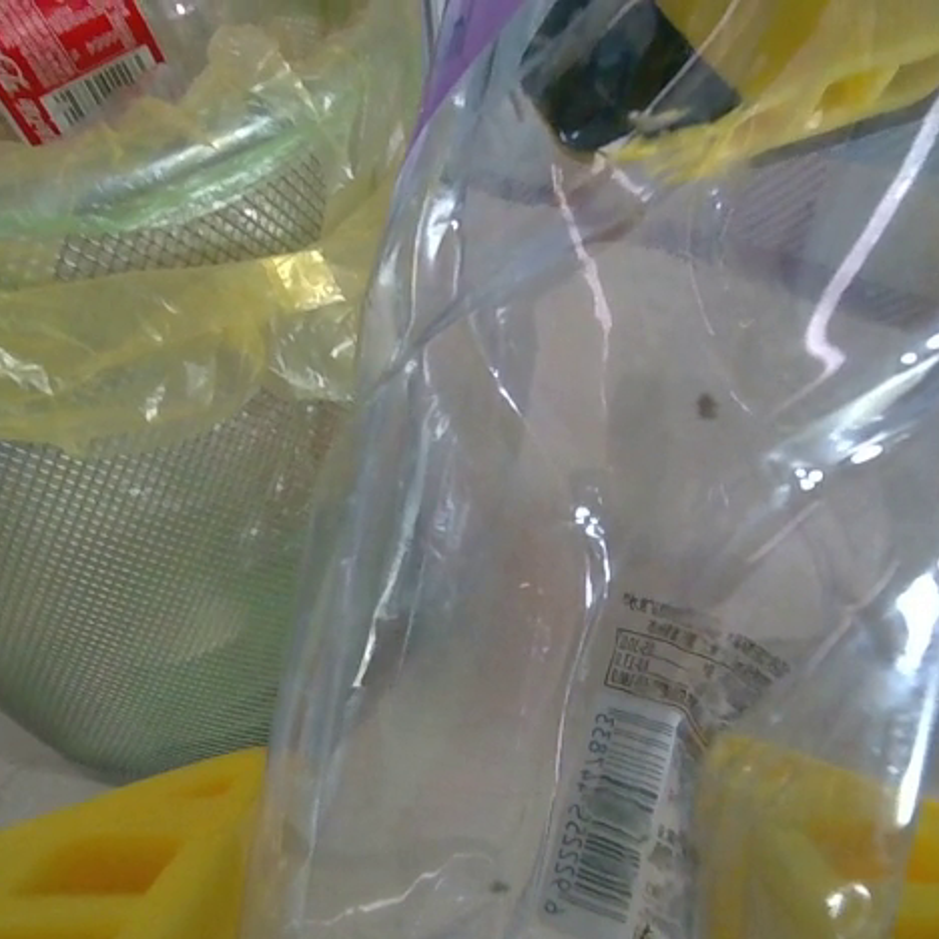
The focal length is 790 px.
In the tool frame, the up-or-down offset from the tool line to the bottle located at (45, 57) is 8.4 cm up.
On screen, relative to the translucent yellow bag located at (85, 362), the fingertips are lower.
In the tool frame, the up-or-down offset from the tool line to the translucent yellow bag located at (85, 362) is 2.0 cm up.
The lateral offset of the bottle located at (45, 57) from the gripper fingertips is 11.5 cm left.
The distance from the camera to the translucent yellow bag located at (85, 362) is 17.4 cm.
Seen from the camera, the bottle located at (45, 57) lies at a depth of 20.8 cm.
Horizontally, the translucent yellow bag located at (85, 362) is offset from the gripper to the left.
